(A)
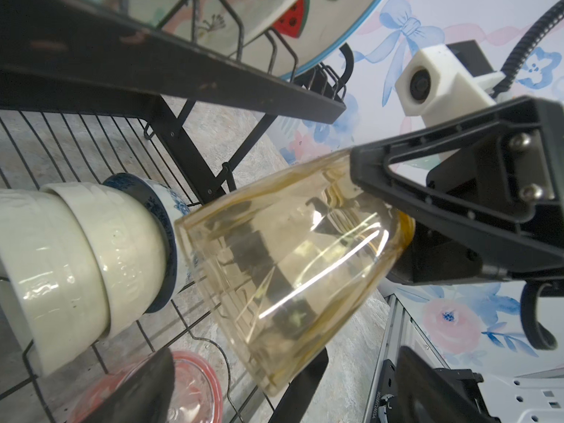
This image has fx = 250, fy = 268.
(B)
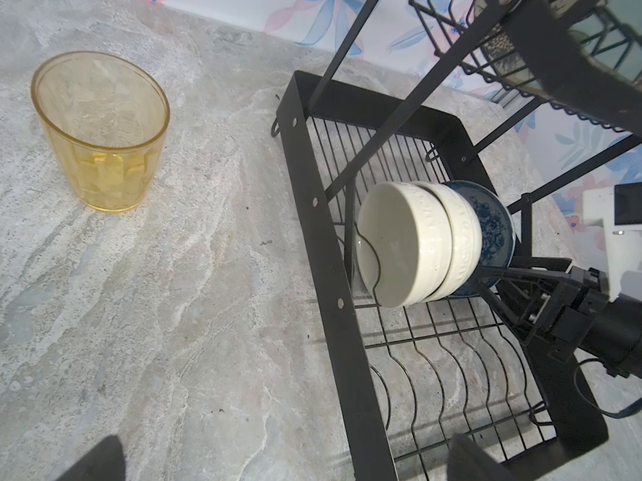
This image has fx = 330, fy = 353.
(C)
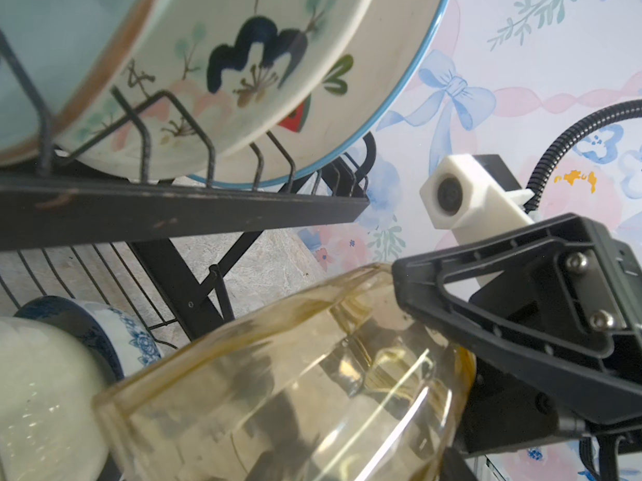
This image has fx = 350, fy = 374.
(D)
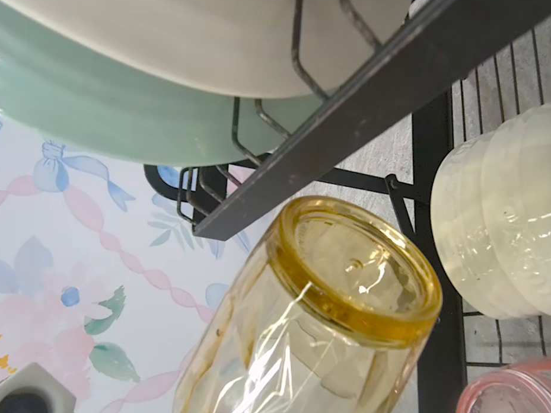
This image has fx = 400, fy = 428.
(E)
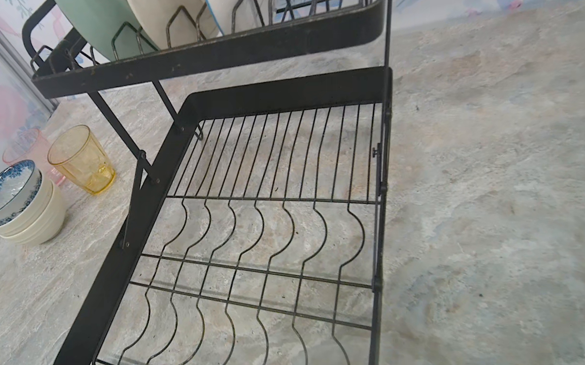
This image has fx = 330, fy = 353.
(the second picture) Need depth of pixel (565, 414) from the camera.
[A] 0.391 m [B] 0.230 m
[A]
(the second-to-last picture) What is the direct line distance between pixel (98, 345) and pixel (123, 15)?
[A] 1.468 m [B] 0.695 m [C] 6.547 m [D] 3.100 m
[B]
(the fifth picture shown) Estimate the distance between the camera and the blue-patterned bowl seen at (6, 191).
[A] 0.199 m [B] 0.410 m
[B]
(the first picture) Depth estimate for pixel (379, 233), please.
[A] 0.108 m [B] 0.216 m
[A]
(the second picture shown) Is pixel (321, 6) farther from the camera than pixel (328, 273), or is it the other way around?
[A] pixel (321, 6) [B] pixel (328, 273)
[A]
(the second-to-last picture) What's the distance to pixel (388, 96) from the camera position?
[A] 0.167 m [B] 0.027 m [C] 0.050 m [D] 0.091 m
[D]
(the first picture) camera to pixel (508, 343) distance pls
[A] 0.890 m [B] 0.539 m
[B]
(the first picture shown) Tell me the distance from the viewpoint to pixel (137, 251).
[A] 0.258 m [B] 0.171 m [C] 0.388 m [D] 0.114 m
[B]
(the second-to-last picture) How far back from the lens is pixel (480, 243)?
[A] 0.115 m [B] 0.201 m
[B]
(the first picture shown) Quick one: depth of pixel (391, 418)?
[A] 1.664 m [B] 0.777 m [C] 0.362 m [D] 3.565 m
[C]
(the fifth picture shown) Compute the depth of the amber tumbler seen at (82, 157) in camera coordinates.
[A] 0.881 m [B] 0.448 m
[B]
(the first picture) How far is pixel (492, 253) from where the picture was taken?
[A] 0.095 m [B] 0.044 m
[A]
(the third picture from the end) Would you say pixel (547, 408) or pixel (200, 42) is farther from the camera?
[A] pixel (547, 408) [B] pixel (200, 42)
[B]
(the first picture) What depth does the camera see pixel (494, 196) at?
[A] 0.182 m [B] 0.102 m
[B]
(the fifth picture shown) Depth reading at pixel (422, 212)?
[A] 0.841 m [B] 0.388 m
[B]
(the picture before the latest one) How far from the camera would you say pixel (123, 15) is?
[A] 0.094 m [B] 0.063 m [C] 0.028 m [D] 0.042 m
[A]
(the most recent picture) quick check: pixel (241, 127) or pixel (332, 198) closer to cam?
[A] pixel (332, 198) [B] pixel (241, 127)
[A]
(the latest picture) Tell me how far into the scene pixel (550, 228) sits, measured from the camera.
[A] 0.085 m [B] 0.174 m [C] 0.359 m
[C]
